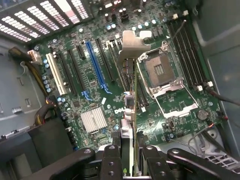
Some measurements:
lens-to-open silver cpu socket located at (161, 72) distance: 29 cm.
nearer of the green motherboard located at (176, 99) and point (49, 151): Point (49, 151).
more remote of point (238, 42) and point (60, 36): Point (60, 36).
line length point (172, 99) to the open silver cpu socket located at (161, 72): 6 cm.
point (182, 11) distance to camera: 29 cm.
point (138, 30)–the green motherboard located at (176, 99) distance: 16 cm.
